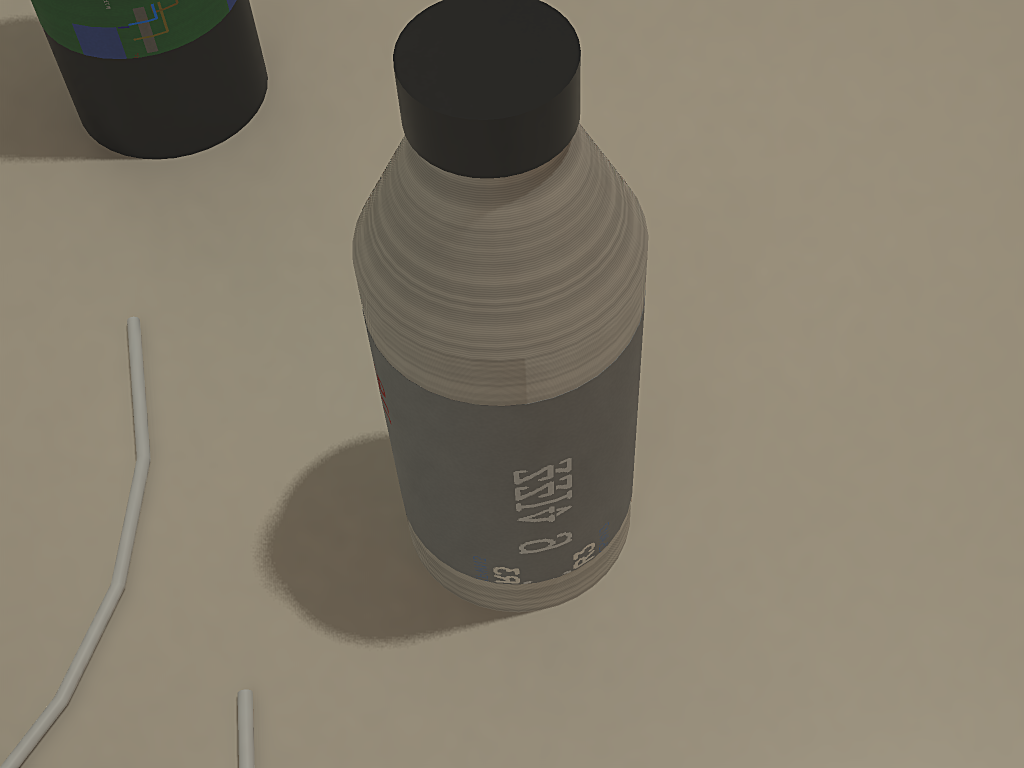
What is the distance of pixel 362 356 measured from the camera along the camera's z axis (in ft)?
1.21

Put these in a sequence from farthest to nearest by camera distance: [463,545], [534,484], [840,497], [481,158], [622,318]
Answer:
[840,497] → [463,545] → [534,484] → [622,318] → [481,158]

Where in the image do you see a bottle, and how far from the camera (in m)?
(504, 308), 0.234 m

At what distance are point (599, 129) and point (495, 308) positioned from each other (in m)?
0.19

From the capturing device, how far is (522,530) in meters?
0.29

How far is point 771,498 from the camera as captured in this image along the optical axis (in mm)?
339

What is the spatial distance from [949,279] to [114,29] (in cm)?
23.9

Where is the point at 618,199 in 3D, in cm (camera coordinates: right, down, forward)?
(1.9, -3.3, 24.3)

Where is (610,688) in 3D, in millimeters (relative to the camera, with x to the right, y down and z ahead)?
(23, 70, 312)

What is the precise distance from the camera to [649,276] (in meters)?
0.38

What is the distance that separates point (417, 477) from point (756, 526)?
9.3 cm

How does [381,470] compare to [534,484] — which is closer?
[534,484]

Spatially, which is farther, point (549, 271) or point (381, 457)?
point (381, 457)

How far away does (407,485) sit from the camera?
30.0cm

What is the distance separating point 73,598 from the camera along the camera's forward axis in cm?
33.1

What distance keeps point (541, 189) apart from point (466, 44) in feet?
0.09

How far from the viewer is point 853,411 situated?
35.2 cm

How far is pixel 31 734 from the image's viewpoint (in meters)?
0.31
